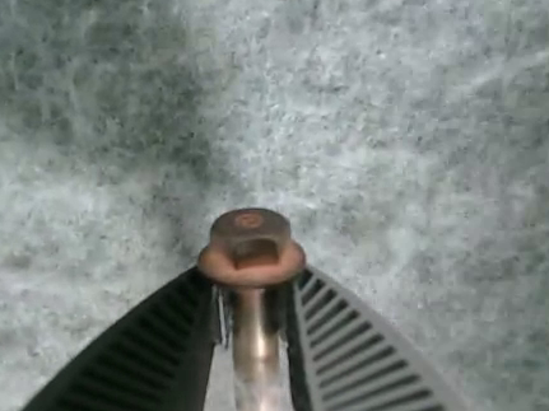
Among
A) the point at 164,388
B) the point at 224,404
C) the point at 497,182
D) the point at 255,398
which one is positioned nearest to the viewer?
the point at 164,388

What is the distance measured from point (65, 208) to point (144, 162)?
24mm

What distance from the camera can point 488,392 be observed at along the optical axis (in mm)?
167

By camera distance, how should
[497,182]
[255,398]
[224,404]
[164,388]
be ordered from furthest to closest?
[224,404] → [497,182] → [255,398] → [164,388]

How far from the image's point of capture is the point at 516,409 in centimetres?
16.9

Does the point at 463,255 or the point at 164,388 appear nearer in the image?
the point at 164,388

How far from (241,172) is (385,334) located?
0.058 meters

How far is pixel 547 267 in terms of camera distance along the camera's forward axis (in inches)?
5.97

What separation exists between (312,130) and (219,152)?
23 millimetres

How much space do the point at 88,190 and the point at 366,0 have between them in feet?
0.262

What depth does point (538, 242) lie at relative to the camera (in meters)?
0.149

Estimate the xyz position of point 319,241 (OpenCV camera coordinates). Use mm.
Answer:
(11, 9, 148)

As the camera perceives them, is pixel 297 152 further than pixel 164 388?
Yes

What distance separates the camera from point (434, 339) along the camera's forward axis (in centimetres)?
16.0

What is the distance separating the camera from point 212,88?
5.21 inches

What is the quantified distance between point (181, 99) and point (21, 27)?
39mm

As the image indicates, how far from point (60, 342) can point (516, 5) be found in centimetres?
14.3

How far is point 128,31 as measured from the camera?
12.7 cm

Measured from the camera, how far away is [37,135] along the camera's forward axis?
136 mm

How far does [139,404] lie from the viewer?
89mm

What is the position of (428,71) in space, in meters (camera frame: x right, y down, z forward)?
(0.035, -0.031, 0.131)

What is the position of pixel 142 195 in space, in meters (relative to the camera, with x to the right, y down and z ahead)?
(-0.033, -0.003, 0.143)

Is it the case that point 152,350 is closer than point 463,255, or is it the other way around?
point 152,350
